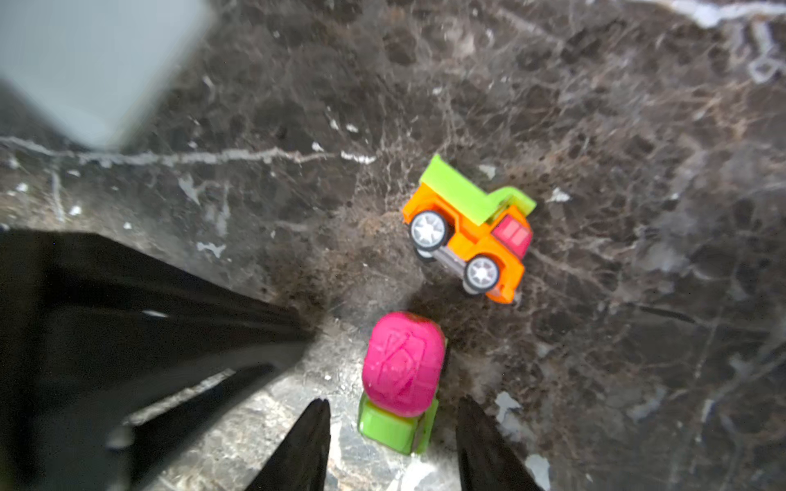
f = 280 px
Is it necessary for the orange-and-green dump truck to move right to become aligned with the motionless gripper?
No.
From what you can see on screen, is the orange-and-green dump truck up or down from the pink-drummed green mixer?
Up.
